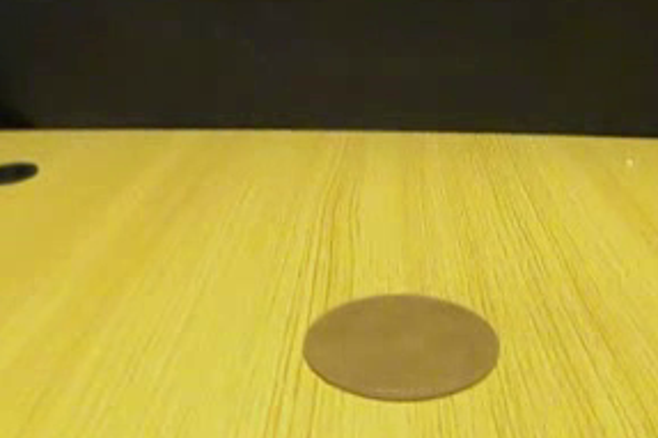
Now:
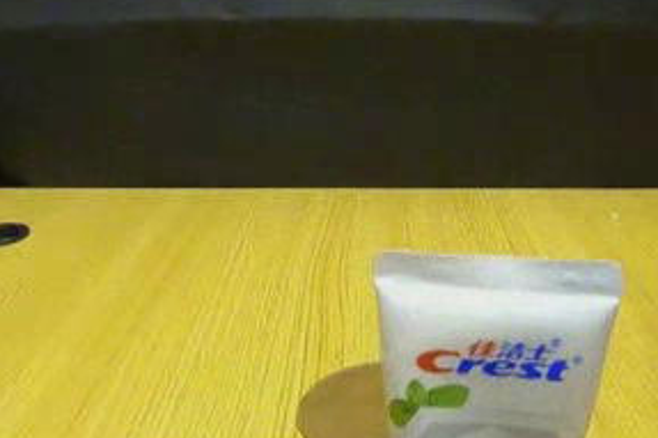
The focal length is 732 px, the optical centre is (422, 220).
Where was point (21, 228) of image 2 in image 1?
[29, 167]
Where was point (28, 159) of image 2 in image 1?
[38, 100]
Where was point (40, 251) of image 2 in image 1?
[46, 189]
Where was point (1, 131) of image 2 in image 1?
[11, 73]
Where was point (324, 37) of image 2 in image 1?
out of view
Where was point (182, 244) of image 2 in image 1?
[191, 184]
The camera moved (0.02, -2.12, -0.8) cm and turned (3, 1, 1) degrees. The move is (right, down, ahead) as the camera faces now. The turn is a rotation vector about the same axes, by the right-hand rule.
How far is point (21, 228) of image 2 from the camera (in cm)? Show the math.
Same point in image 1: (29, 167)
Lens distortion: too large to triangulate
Depth ~ 55.9 cm
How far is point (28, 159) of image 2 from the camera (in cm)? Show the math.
Same point in image 1: (38, 100)
Lens distortion: too large to triangulate
Depth ~ 65.2 cm
